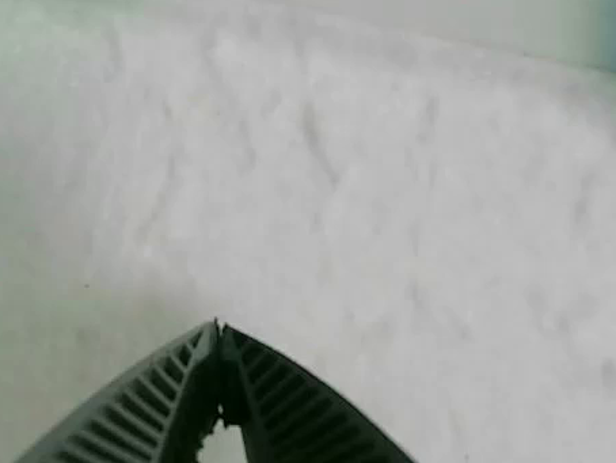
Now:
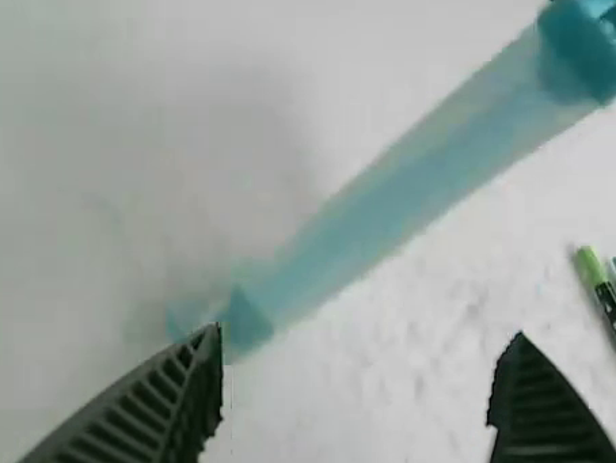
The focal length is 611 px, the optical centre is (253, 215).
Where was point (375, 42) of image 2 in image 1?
out of view
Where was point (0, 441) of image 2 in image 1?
out of view
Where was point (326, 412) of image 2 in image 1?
[609, 279]
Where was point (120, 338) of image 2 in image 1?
[149, 230]
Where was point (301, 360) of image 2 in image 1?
[522, 185]
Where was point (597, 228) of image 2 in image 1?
out of view
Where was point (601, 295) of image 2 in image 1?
out of view
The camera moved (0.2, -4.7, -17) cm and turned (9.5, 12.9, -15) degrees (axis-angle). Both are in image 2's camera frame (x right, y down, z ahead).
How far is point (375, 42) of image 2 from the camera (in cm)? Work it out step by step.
Match in image 1: out of view, so can't triangulate
Depth ≈ 45.4 cm
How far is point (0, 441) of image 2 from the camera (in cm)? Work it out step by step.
Match in image 1: out of view, so can't triangulate
Depth ≈ 29.7 cm
